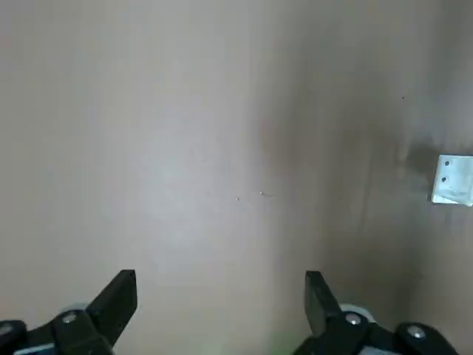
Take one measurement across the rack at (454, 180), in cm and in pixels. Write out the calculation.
True size: about 10.1 cm
Opposite edges: (451, 203), (454, 154)
Size in pixels = sqrt((454 - 451)^2 + (203 - 154)^2) = 49 px
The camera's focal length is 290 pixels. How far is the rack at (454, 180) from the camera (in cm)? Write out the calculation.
Distance from the camera = focal length * true size / size in pixels = 290 * 10.1 / 49 = 59.8 cm
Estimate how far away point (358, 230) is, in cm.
61.3
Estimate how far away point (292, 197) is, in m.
0.596
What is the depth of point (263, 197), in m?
0.595
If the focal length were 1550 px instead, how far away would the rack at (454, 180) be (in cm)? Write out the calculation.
Distance from the camera = focal length * true size / size in pixels = 1550 * 10.1 / 49 = 319.5 cm
